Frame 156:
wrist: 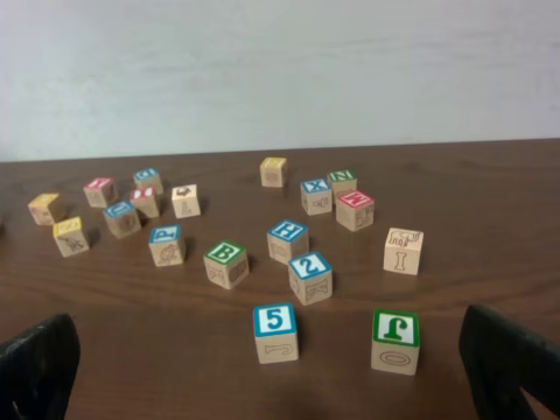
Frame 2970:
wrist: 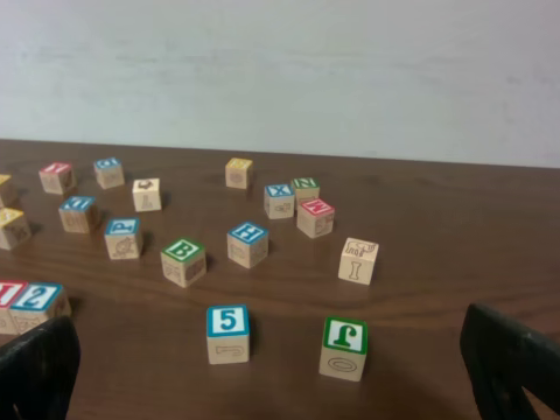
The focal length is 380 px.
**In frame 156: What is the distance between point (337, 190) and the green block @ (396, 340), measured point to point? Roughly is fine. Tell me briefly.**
Just about 22 cm.

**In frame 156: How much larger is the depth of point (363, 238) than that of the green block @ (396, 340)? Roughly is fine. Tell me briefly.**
About 14 cm.

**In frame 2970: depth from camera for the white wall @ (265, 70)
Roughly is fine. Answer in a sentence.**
I'd say 56 cm.

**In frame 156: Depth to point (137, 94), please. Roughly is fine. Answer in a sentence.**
That's 60 cm.

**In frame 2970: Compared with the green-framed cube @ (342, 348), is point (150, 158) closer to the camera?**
nope

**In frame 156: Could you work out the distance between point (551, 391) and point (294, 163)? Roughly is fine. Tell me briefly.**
51 cm or so.

